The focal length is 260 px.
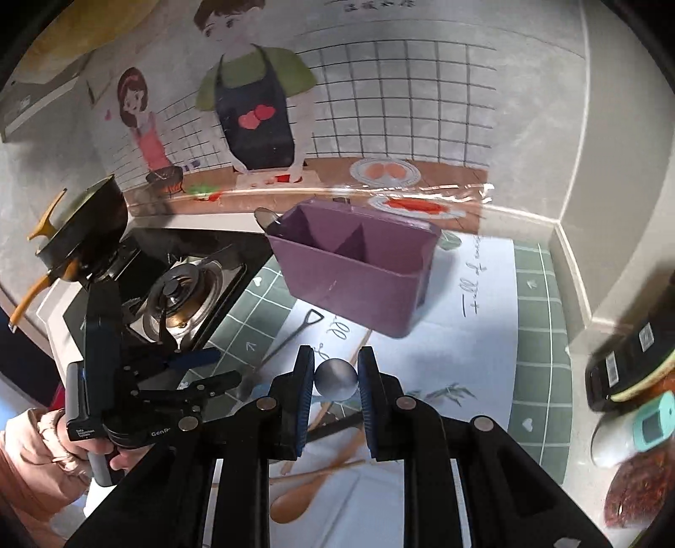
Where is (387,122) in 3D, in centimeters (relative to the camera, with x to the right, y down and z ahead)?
(7.5, -24.2, 32.2)

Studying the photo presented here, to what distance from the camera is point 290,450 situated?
0.06m

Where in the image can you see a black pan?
[85, 228]

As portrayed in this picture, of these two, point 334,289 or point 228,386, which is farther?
point 334,289

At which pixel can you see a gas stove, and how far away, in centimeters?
[182, 291], 37.5 centimeters

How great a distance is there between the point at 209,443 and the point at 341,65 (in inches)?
16.60

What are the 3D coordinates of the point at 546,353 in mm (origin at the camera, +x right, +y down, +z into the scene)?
(253, 80, 228)

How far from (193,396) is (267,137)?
42.9 centimetres

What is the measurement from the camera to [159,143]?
48.5 centimetres

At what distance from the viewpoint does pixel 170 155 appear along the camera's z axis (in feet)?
1.67

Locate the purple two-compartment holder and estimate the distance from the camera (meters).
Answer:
(355,270), 0.249 meters

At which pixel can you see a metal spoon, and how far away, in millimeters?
[336,376], 132 millimeters

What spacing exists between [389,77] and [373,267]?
0.28 metres

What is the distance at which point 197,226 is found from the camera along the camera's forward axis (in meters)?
0.57

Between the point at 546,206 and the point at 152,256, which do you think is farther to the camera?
the point at 152,256

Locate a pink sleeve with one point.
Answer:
[38,447]

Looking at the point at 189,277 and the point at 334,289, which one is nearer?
the point at 334,289

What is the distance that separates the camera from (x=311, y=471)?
0.21 metres

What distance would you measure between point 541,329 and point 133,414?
42.7 centimetres

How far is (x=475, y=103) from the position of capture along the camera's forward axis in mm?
248

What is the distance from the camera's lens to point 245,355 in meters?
0.31

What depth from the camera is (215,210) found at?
23.16 inches

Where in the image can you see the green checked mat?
(540,337)
